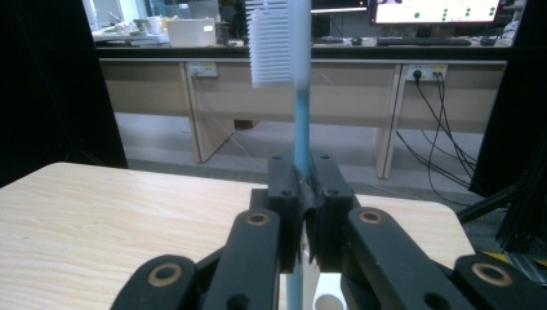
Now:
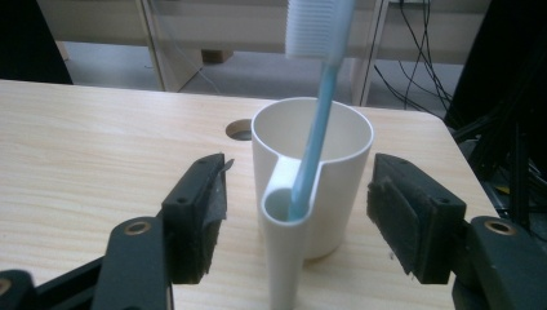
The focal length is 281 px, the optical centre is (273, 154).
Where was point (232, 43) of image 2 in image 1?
[263, 114]
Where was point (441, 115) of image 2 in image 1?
[467, 181]
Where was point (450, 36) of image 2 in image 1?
[467, 109]
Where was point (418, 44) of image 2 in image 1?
[436, 116]
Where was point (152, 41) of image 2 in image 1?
[193, 113]
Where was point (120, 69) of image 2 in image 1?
[161, 133]
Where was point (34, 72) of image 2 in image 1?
[94, 142]
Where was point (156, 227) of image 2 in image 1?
on the gripper
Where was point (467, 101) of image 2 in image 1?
[490, 170]
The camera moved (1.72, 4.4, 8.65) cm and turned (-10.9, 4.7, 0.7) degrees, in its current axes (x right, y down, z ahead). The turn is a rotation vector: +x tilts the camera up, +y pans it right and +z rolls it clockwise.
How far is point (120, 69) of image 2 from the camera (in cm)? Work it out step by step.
Same point in image 1: (161, 133)
Lens distortion: small
Corrected for the turn = (161, 133) rotated by (10.9, -4.7, -0.7) degrees = (128, 78)
Disparity in y = 78 - 69 = 9 px, too small to triangulate
Estimated depth ≈ 198.9 cm
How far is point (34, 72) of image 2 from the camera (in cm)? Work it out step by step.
Same point in image 1: (94, 142)
Lens distortion: small
Corrected for the turn = (94, 142) rotated by (10.9, -4.7, -0.7) degrees = (54, 87)
Disparity in x = 54 - 34 = 20 px
Pixels from centre = 54 - 273 = -219 px
Depth = (focal length × move right - pixels from centre × move ahead) / disparity = (281 × 1.72 - (-219) × 8.65) / 20 = (483.32 - (-1894.35)) / 20 = 2377.67 / 20 = 118.9 cm
